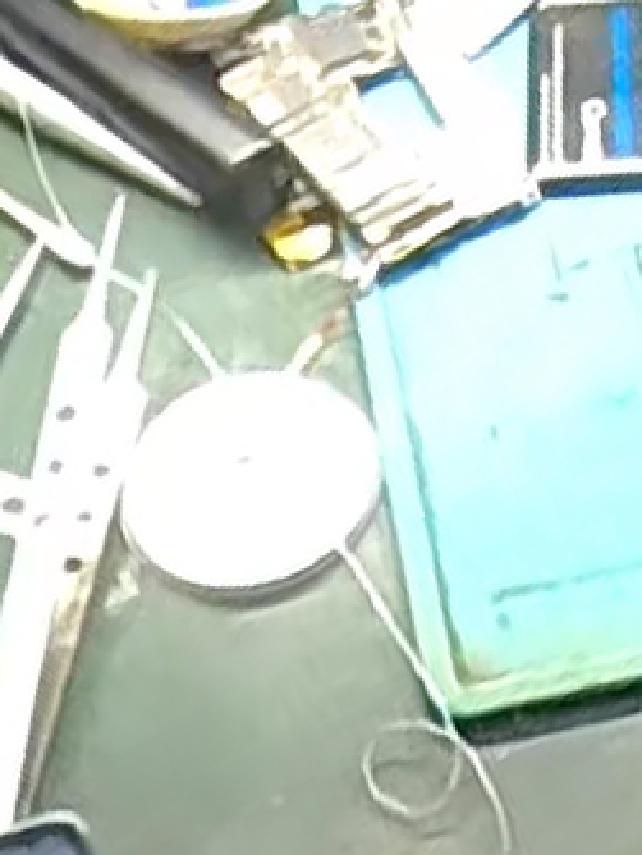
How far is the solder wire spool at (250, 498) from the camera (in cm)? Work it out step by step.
Edge pixels: (122, 484), (380, 484)
Physical span ≈ 4.5 cm
Span in pixels = 380 - 122 = 258 px
Focal length ≈ 1920 px
Depth = focal length × physical span / span in pixels = 1920 × 4.5 / 258 = 33.5 cm
